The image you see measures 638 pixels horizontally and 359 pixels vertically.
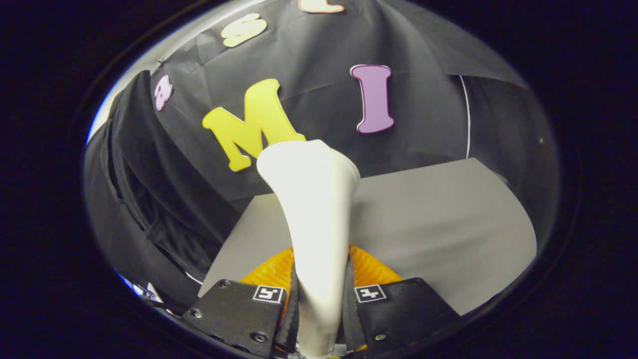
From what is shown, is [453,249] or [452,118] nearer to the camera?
[453,249]

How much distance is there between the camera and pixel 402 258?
0.162 metres

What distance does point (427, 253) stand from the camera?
0.502ft

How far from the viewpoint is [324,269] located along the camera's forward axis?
0.095 metres

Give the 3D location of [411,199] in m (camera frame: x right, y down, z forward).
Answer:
(0.140, 0.024, 0.234)

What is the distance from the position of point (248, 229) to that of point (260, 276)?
227mm

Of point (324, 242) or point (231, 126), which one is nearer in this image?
point (324, 242)

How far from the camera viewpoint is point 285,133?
1.634ft

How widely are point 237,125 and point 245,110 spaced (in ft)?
0.218

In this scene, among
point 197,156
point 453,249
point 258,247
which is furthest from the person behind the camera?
point 197,156

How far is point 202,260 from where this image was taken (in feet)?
0.729

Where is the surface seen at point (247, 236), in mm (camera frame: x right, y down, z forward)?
(-140, 107, 265)

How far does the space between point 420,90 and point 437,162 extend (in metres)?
0.339

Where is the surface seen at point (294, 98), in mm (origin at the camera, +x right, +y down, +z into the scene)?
(-92, -310, 434)

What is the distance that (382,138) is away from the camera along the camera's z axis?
549mm

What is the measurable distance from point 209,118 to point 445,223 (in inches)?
28.97

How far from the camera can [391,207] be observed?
23.5cm

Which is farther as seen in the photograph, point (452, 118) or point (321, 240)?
point (452, 118)

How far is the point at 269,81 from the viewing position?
38.3 centimetres

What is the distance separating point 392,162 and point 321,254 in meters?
0.595

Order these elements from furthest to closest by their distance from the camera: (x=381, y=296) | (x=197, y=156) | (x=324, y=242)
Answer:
(x=197, y=156) > (x=324, y=242) > (x=381, y=296)

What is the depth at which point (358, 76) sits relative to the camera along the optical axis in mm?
389

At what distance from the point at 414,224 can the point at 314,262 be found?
16.3cm
